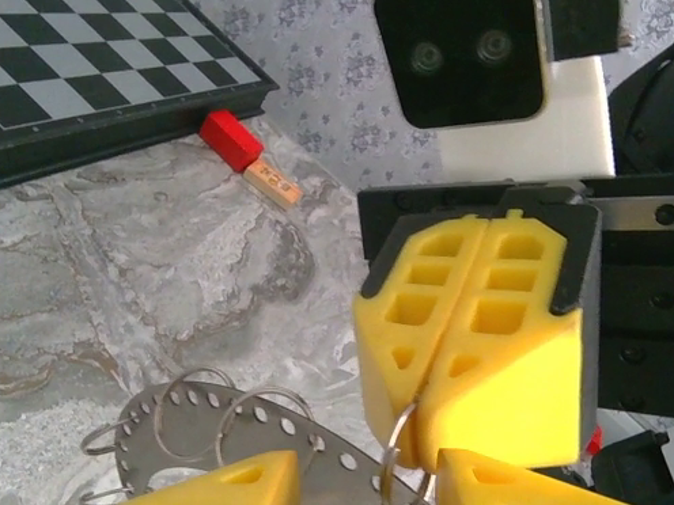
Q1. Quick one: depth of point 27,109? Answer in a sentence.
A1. Relative to the camera, point 27,109 sits at a depth of 414 mm.

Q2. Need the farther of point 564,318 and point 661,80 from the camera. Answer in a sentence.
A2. Of the two, point 564,318 and point 661,80, the farther is point 661,80.

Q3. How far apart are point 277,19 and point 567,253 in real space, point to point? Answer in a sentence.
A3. The 3D distance between point 277,19 and point 567,253 comes to 682 mm.

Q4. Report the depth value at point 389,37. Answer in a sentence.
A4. Point 389,37 has a depth from the camera of 144 mm.

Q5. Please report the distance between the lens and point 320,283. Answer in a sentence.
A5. The camera's distance to point 320,283 comes out to 533 mm.

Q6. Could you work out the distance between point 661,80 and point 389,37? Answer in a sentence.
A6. The 3D distance between point 661,80 and point 389,37 comes to 119 mm.

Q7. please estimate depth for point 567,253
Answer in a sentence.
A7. The depth at point 567,253 is 115 mm.

